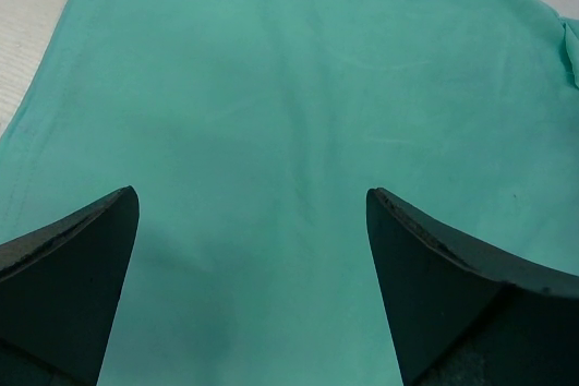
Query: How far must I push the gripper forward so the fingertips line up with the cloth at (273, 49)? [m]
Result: 0.15
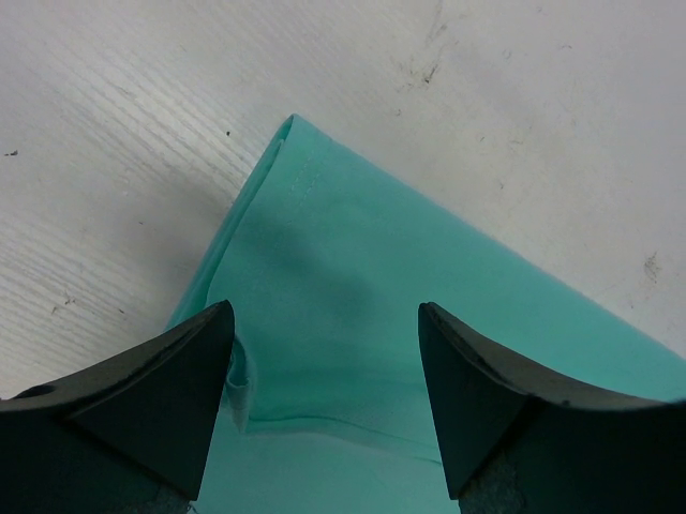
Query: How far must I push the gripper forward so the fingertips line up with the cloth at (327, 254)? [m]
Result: 0.04
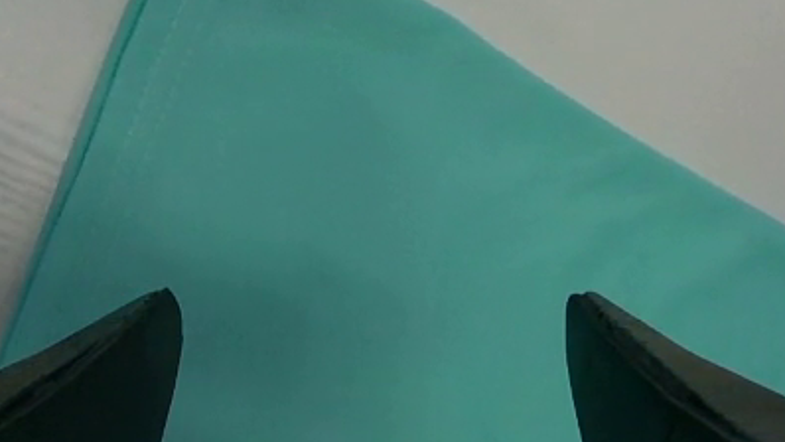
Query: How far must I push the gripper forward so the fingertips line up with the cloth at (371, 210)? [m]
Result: 0.06
